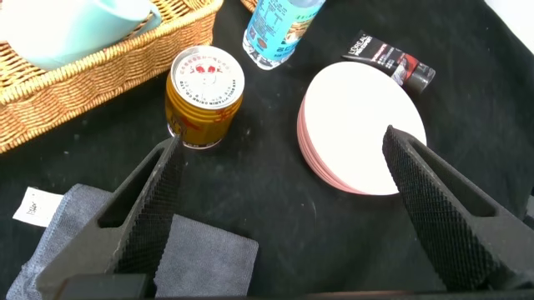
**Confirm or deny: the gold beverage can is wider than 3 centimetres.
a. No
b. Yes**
b.

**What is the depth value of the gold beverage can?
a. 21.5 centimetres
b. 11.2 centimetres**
a.

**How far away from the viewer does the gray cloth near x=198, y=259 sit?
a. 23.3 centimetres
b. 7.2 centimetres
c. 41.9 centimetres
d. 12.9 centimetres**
a.

